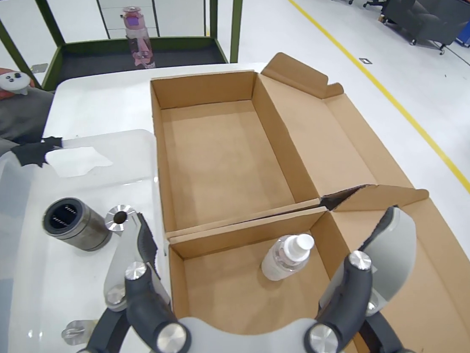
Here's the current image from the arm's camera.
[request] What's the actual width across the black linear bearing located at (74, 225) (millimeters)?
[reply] The real width of the black linear bearing located at (74, 225) is roughly 54 mm.
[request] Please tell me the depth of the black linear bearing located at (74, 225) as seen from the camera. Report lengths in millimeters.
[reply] The black linear bearing located at (74, 225) lies at roughly 234 mm from the camera.
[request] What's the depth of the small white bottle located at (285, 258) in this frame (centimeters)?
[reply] The distance between the lens and the small white bottle located at (285, 258) is 20.5 cm.
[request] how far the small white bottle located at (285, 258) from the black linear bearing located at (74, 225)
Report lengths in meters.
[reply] The small white bottle located at (285, 258) and the black linear bearing located at (74, 225) are 0.250 m apart.
